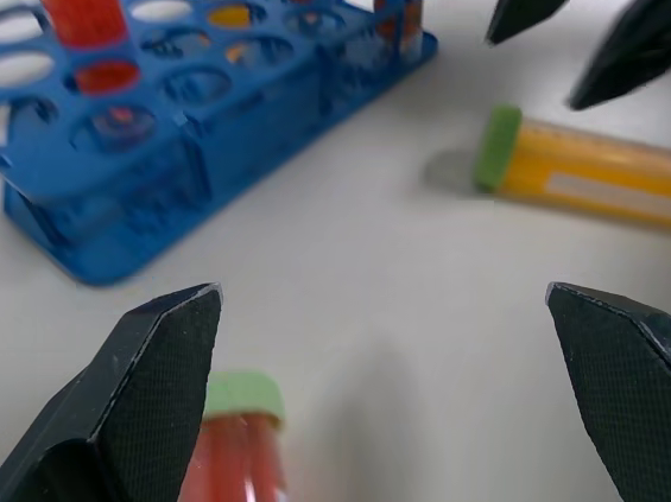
is the camera less than 9.4cm away from the spot at pixel <227, 11>
Return JSON. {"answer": false}
Need depth of the spot at pixel <169, 192> from the camera. In centimeters, please. Return JSON. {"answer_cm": 18.3}
How far from the spot at pixel <417, 87> is the spot at pixel <169, 192> (centimeters)? Return JSON. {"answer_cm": 15.4}
Which has the larger distance to the camera, the spot at pixel <362, 203> or the spot at pixel <417, 87>? Return JSON. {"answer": "spot at pixel <417, 87>"}
Which is the closer of the two, the spot at pixel <413, 70> or the spot at pixel <418, 161>? Return JSON. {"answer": "spot at pixel <418, 161>"}
please estimate depth for the spot at pixel <353, 109>
In centimeters, please. Return JSON. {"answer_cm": 24.6}
How far do you reckon the spot at pixel <353, 109> is from the spot at pixel <413, 70> (centimeters)? Return JSON. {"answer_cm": 5.8}
